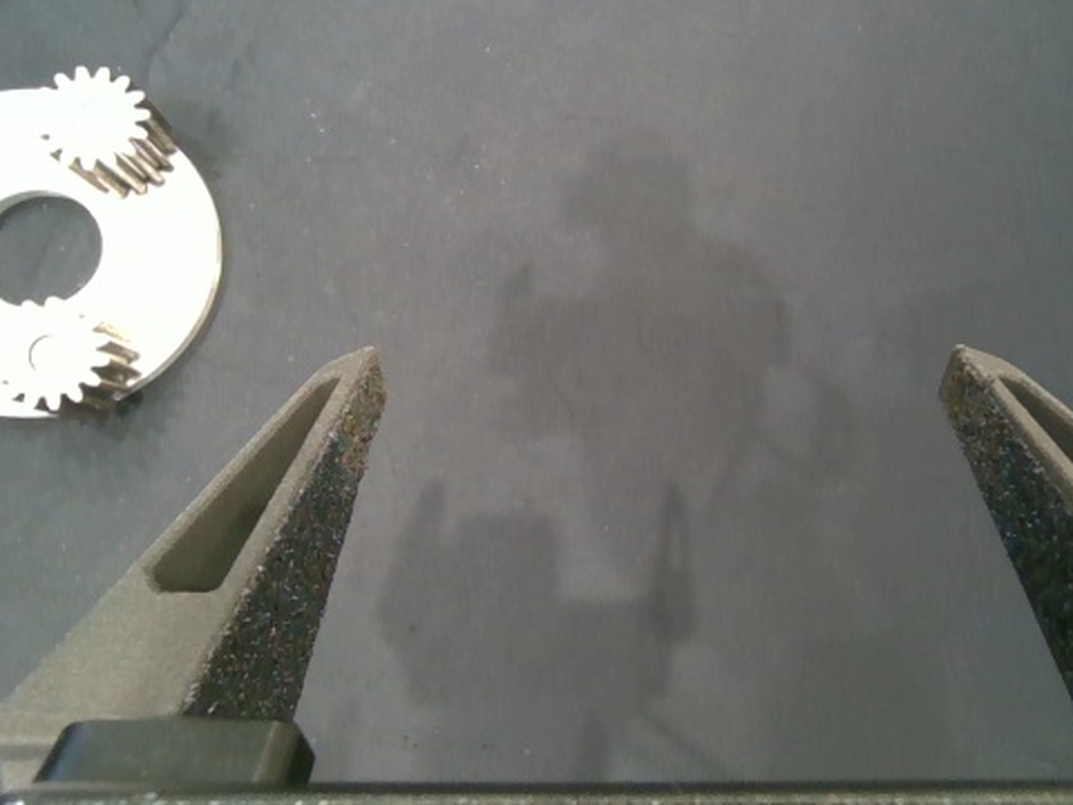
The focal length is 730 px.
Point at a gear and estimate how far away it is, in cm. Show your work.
Pixel: (110, 144)
Opposite edges: (79, 172), (137, 90)
Size in pixels = sqrt((137 - 79)^2 + (172 - 90)^2) = 100 px
Real size: about 4.0 cm
Depth = focal length * real size / size in pixels = 730 * 4.0 / 100 = 29.2 cm
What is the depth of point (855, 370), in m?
0.342
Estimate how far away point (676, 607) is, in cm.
31.7
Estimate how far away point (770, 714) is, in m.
0.316
